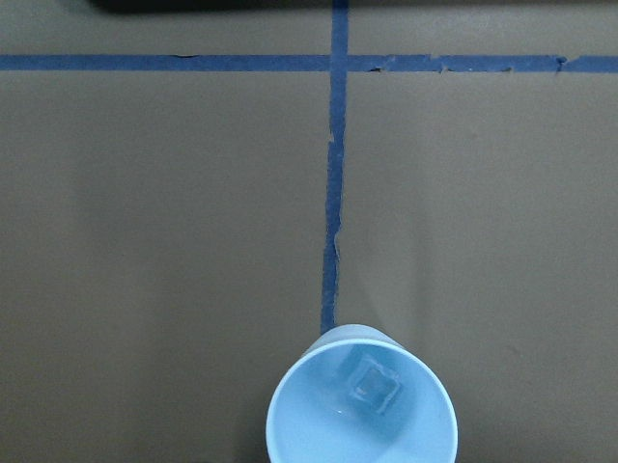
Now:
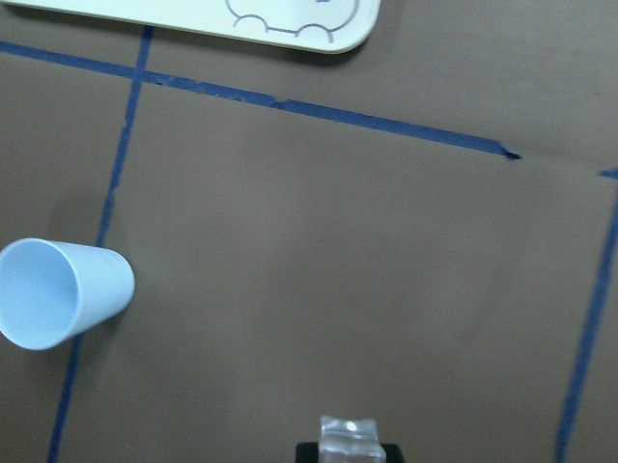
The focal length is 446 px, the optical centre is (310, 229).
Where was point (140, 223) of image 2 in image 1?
[391, 275]
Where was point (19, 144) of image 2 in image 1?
[163, 200]
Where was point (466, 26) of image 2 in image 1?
out of view
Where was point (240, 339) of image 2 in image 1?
[588, 405]
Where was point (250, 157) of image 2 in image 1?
[543, 147]
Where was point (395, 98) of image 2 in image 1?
out of view
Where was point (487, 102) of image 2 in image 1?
out of view
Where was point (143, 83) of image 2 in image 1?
[349, 74]
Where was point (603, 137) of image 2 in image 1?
out of view
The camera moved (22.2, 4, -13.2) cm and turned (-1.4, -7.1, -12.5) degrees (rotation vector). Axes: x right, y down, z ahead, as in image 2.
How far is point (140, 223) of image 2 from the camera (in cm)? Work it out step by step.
Match in image 1: (391, 275)
Lens distortion: small
Without the rotation = (391, 275) rotated by (1.4, 7.1, 12.5) degrees = (438, 288)
Shift in x = 438 − 140 = 298 px
Pixels from centre = 438 − 310 = 128 px
Depth = (focal length × move right − pixels from centre × move ahead) / shift = (446 × 22.2 − 128 × (-13.2)) / 298 = (9901.2 − (-1689.6)) / 298 = 11590.8 / 298 = 38.9 cm
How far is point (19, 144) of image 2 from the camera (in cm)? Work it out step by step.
Match in image 1: (163, 200)
Lens distortion: small
Without the rotation = (163, 200) rotated by (1.4, 7.1, 12.5) degrees = (232, 166)
Shift in x = 232 − 19 = 213 px
Pixels from centre = 232 − 310 = -78 px
Depth = (focal length × move right − pixels from centre × move ahead) / shift = (446 × 22.2 − (-78) × (-13.2)) / 213 = (9901.2 − 1029.6) / 213 = 8871.6 / 213 = 41.7 cm
